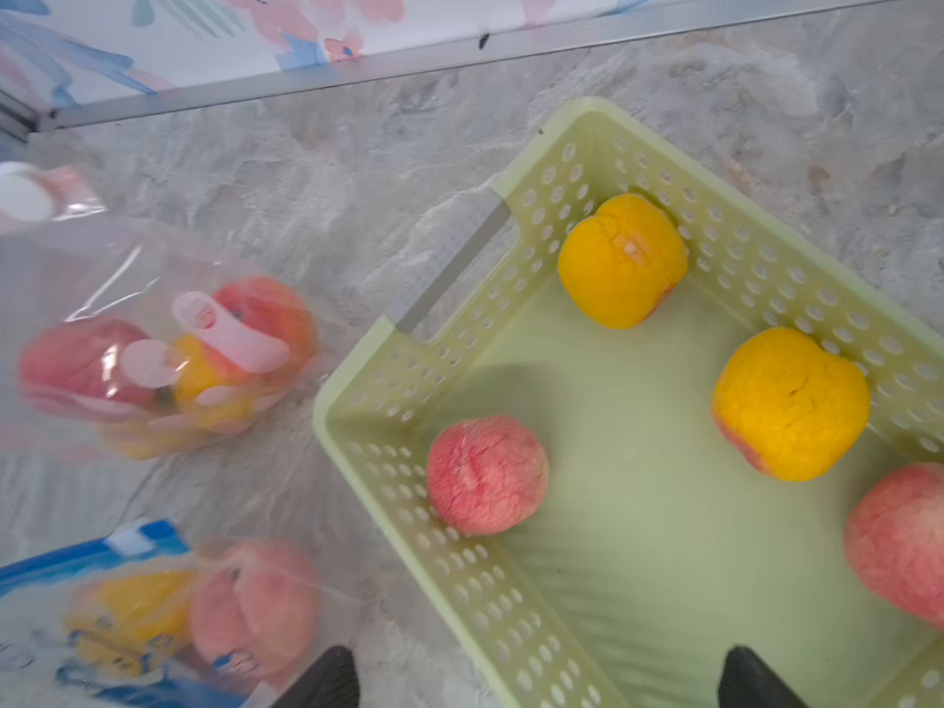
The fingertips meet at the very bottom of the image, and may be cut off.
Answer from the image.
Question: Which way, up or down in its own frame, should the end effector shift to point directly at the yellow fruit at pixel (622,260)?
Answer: Go up.

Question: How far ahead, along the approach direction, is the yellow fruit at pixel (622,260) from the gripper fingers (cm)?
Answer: That'd be 19.0 centimeters.

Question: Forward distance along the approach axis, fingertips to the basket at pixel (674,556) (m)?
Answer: 0.146 meters more.

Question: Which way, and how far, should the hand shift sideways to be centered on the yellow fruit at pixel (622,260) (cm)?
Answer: Looks like 3.9 centimeters to the right.

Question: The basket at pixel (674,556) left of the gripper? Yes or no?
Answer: no

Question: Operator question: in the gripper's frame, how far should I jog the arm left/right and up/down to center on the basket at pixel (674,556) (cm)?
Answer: It's 7.4 centimeters to the right and 10.8 centimeters down.

